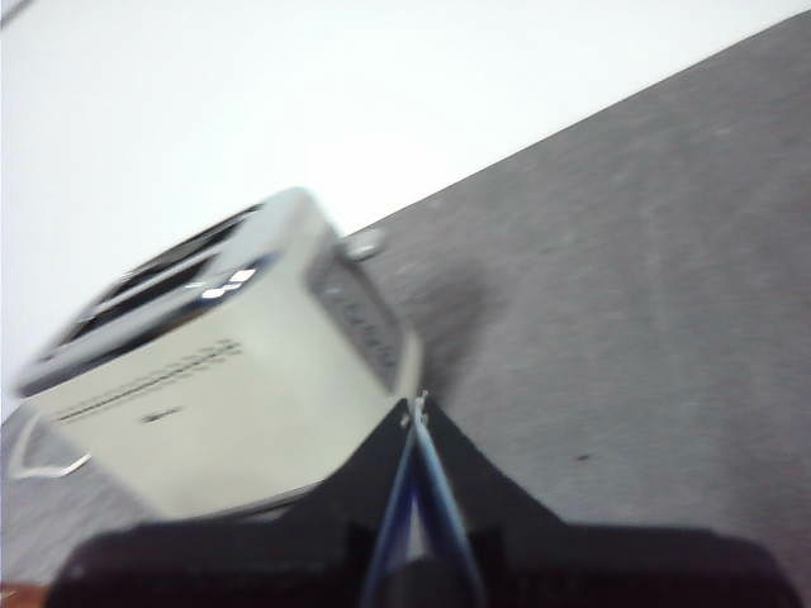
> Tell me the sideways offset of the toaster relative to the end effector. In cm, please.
left 11.5 centimeters
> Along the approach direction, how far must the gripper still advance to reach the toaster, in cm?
roughly 21.1 centimeters
